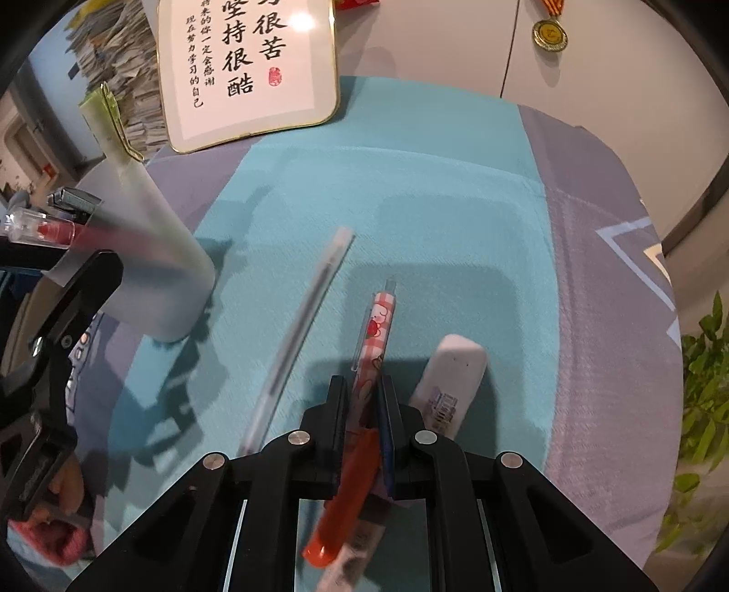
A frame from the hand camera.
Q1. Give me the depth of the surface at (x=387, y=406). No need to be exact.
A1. 0.10 m

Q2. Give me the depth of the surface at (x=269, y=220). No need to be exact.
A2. 0.17 m

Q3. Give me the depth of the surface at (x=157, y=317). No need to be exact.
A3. 0.12 m

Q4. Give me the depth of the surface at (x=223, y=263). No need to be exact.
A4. 0.16 m

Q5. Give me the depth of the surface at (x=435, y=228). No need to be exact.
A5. 0.16 m

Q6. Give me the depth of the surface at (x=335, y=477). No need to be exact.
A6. 0.07 m

